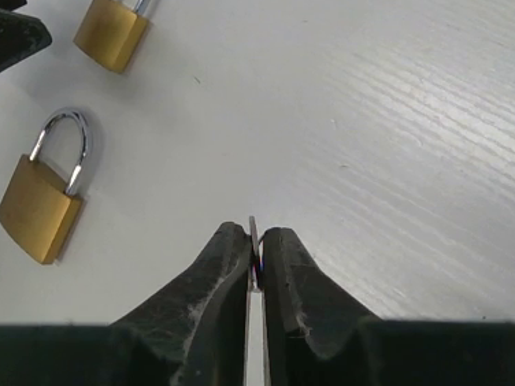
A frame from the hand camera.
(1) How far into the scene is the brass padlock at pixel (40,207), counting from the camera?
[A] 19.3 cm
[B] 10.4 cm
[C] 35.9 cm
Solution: C
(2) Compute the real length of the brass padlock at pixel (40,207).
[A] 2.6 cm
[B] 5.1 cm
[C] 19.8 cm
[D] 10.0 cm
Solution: D
